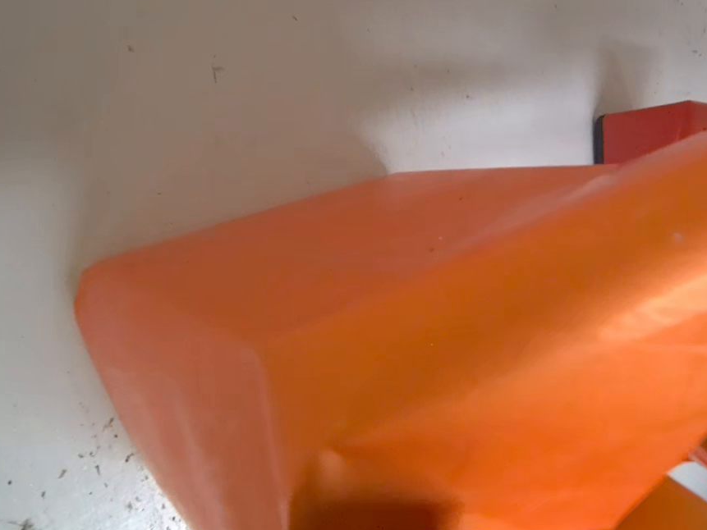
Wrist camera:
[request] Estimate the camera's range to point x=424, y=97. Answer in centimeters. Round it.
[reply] ~27cm.
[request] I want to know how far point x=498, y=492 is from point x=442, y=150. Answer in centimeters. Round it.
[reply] ~21cm.
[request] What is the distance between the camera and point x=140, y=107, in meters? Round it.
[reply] ~0.21m.
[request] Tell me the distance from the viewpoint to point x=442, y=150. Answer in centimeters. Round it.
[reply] ~28cm.
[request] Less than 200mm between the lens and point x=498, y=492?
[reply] Yes.
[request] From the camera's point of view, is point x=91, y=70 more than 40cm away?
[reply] No.
